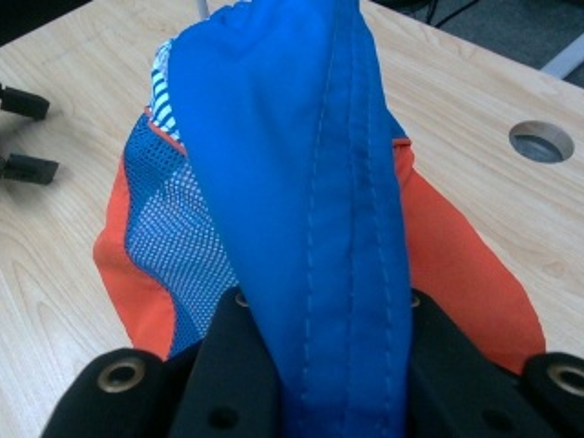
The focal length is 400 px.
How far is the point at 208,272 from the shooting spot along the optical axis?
121mm

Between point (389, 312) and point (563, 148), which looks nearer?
point (389, 312)

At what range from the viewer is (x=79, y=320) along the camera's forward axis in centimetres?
28.0

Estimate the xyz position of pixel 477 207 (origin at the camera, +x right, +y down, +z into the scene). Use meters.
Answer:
(0.145, -0.009, 0.322)

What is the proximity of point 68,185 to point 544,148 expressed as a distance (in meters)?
0.43

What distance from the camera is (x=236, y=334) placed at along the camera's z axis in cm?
7.1

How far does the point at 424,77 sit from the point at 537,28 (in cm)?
143.9

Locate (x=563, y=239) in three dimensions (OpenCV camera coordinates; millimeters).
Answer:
(198, 15, 304)

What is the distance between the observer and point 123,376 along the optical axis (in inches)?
2.43

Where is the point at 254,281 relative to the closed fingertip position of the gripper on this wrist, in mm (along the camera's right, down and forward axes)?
(-7, 5, -42)

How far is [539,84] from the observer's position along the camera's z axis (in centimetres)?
39.4

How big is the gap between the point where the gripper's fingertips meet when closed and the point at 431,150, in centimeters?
27.9

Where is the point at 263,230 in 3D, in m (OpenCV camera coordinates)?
(-0.005, 0.002, 0.073)

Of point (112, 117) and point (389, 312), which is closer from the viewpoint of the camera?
point (389, 312)

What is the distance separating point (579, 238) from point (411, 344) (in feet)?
0.99

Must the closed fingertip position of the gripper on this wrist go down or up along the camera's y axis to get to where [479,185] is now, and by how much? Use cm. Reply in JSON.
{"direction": "up", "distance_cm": 3.4}

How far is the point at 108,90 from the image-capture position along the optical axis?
1.387 ft

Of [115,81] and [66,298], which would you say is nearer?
[66,298]

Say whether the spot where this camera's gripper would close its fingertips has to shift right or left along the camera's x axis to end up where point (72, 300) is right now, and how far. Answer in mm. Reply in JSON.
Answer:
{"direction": "left", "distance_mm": 167}

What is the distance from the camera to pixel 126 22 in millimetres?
491

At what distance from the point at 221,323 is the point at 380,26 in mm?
468

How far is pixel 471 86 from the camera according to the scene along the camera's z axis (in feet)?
1.30

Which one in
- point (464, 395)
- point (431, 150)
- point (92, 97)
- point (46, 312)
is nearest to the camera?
point (464, 395)

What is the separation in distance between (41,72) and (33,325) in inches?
12.62

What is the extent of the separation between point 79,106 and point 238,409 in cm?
44.4

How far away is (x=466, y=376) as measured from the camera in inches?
2.41

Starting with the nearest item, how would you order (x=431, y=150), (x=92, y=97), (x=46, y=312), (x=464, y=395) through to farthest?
(x=464, y=395) → (x=46, y=312) → (x=431, y=150) → (x=92, y=97)
